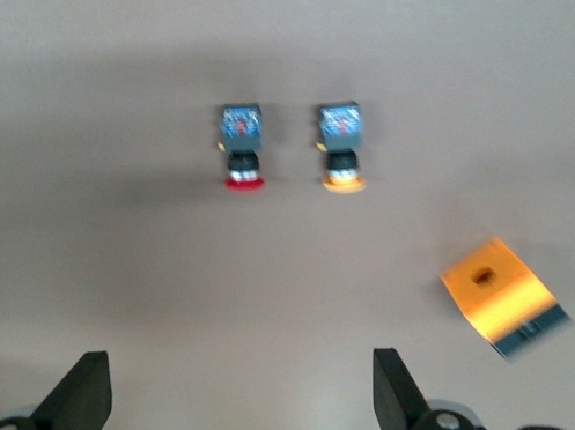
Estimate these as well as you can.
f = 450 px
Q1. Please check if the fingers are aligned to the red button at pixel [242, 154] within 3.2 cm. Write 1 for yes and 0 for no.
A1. 0

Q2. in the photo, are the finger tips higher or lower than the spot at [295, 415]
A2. higher

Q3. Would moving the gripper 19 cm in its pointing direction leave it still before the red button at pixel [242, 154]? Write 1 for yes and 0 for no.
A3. 1

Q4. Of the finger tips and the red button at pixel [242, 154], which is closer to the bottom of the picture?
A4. the finger tips

